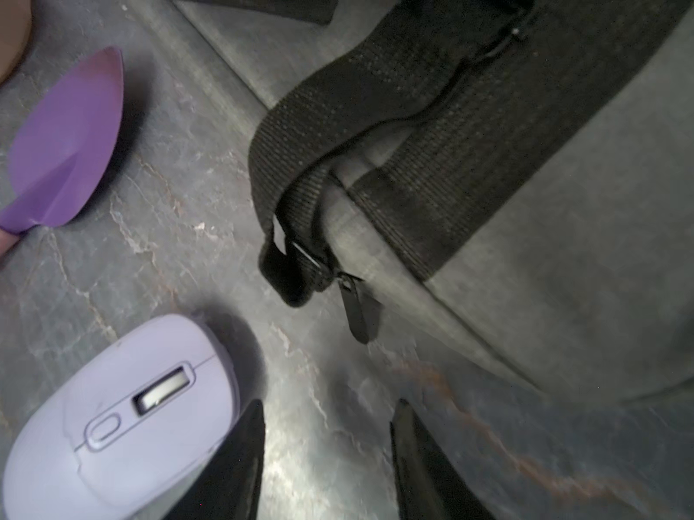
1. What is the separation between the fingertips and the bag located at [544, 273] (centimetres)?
8.0
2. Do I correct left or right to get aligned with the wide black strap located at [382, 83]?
right
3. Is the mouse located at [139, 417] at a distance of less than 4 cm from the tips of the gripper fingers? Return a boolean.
False
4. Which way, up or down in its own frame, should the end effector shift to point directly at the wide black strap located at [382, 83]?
up
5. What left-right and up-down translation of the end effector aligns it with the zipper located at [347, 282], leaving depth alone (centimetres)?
0.8 to the right, 3.5 up
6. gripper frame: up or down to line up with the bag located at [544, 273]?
up
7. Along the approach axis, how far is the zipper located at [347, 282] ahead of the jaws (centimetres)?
2.5
